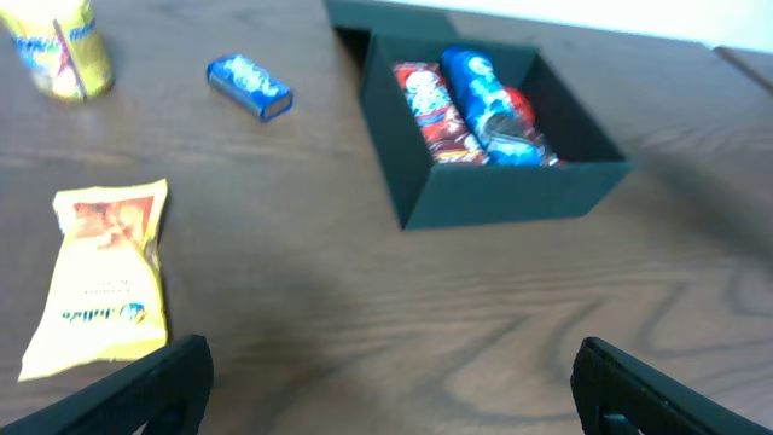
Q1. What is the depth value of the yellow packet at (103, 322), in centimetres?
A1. Approx. 21.5 centimetres.

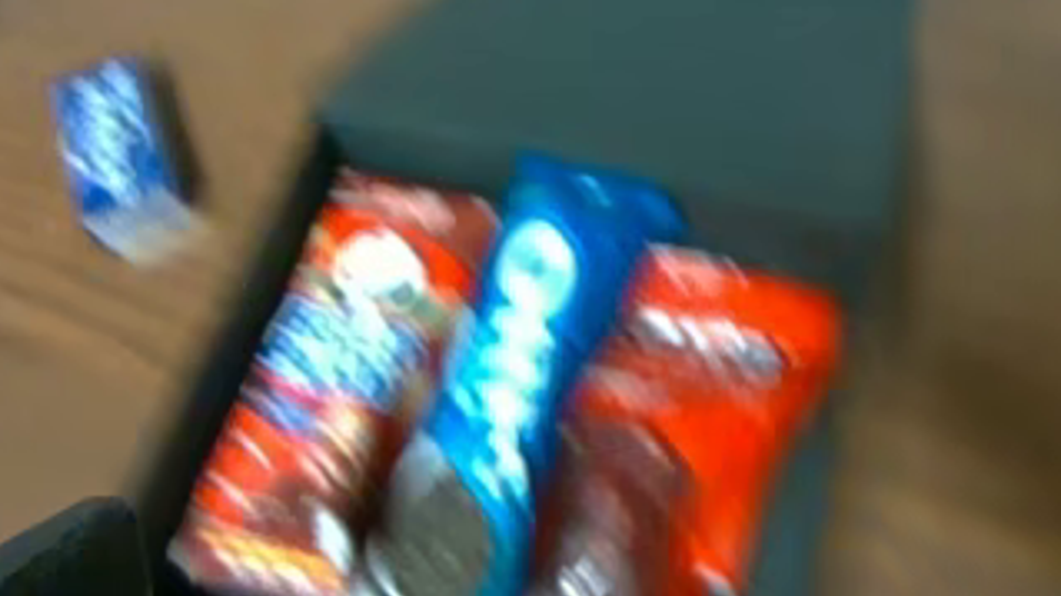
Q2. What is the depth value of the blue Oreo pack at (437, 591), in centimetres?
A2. Approx. 29.6 centimetres.

